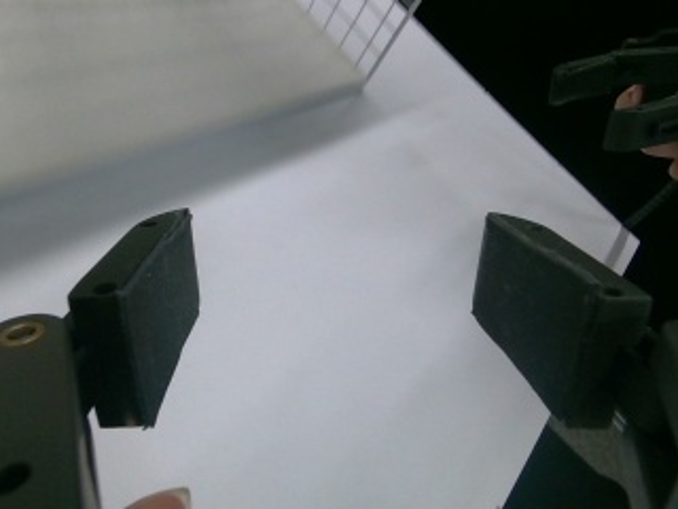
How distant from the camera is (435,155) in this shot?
457 mm

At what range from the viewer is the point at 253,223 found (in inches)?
12.01

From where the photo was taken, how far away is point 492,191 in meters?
0.472

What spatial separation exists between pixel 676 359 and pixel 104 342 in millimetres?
85

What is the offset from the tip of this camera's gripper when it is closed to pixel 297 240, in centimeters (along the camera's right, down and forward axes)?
(-2.6, -0.5, 20.8)

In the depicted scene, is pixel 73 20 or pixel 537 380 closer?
pixel 537 380

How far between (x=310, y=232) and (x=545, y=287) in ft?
0.804

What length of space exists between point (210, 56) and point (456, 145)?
26.4cm

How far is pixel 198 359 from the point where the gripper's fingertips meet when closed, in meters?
0.162

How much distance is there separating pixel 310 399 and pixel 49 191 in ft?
0.616

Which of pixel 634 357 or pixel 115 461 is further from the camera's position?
pixel 115 461

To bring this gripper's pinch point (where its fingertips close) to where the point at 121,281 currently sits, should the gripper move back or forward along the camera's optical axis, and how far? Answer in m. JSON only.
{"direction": "back", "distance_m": 0.036}

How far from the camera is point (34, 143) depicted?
0.797ft

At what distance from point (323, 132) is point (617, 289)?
0.337 m

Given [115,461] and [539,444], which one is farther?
[539,444]

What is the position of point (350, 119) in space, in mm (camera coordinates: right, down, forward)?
(10, -122, 420)

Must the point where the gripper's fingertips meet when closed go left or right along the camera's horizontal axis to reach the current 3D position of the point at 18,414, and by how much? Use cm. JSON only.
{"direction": "left", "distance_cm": 3.6}

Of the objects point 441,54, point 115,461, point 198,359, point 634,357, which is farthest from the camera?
point 441,54

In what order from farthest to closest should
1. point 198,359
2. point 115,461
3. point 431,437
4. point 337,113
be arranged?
point 337,113 → point 431,437 → point 198,359 → point 115,461

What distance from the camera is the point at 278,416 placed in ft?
0.804

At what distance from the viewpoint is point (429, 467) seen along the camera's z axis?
273mm

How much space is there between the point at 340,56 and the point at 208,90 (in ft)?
0.532

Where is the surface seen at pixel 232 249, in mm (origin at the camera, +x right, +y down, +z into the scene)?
(-68, -3, 286)

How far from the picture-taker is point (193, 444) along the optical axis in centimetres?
21.7

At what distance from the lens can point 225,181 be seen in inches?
12.30

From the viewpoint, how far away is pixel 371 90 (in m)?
0.465

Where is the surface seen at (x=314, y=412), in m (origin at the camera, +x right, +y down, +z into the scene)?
(-0.014, 0.088, 0.257)
